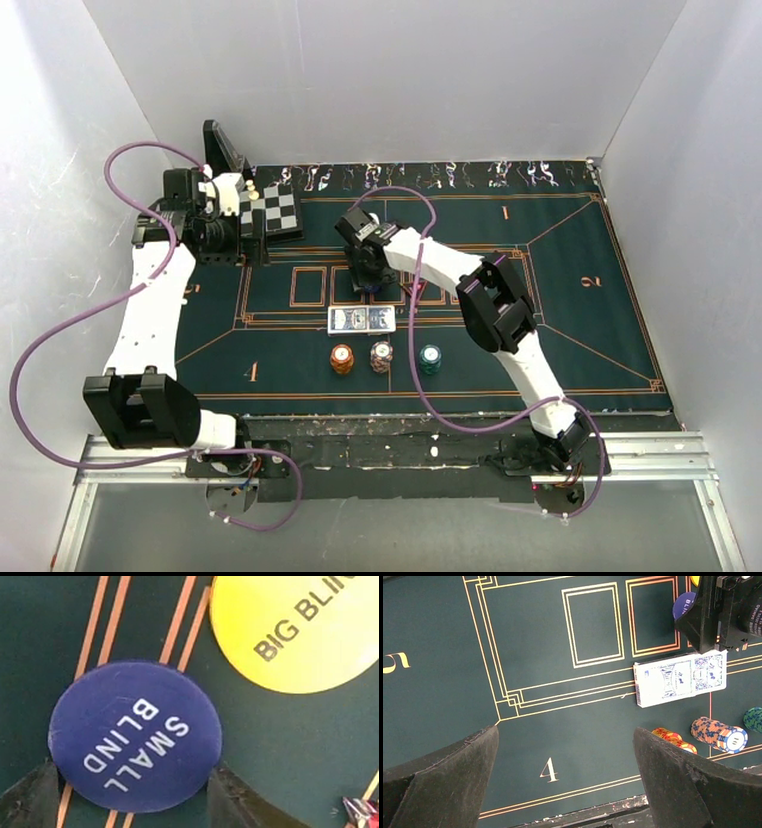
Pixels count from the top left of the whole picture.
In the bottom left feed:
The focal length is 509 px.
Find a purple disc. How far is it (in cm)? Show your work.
Position in the image: (133, 735)
Edges: (48, 738), (221, 738)
Apparent span = 221 - 48 = 173 px
True span ≈ 4.7 cm
Distance from the camera = focal length * true span / apparent span = 509 * 4.7 / 173 = 13.8 cm
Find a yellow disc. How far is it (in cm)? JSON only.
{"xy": [311, 593], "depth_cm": 12.3}
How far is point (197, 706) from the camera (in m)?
0.133
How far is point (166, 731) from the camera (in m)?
0.134
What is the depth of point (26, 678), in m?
0.139
